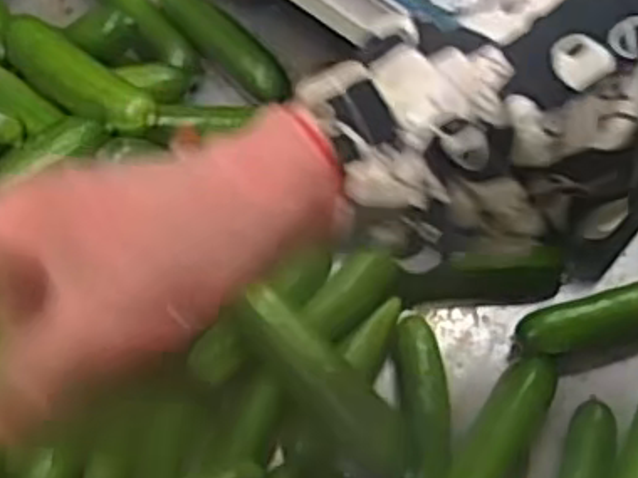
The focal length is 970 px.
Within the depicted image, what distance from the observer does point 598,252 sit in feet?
1.911

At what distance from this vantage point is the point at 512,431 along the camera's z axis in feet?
1.662

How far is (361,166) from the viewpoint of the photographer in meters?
0.318

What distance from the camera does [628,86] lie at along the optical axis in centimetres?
34.0

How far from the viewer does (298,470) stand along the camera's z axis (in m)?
0.517

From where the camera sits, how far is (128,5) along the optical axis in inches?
25.71

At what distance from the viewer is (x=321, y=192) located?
1.032 feet

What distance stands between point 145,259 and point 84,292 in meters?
0.022

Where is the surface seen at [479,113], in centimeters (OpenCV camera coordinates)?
(5.5, -4.2, 32.6)

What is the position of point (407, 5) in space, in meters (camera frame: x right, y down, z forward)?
(0.050, -0.130, 0.541)

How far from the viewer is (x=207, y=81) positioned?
0.649 meters

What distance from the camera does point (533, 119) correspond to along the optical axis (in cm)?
33.4

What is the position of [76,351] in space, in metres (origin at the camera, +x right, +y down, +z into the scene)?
(-0.076, 0.036, 0.309)
